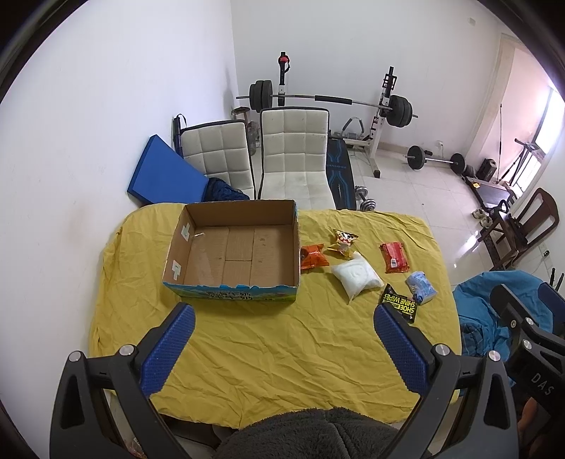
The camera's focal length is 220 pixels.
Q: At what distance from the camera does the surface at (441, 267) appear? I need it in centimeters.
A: The camera is 56.9 centimeters from the surface at (441, 267).
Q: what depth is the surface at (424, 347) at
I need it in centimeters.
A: The depth is 6.9 centimeters.
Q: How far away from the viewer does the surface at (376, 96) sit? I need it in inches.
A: The surface at (376, 96) sits about 67.2 inches away.
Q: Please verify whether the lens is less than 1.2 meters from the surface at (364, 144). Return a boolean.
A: false
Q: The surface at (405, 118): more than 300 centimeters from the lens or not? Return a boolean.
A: false
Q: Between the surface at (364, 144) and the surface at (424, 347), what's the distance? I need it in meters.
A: About 2.449 meters.
